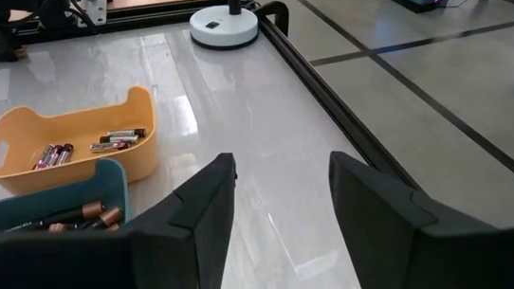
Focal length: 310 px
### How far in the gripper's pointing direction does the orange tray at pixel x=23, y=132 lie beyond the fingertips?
Approximately 20.7 centimeters

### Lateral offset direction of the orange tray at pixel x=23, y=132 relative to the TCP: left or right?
Left

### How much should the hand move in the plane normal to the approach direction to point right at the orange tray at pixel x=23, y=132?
Left by 26.1 centimeters / down by 7.6 centimeters

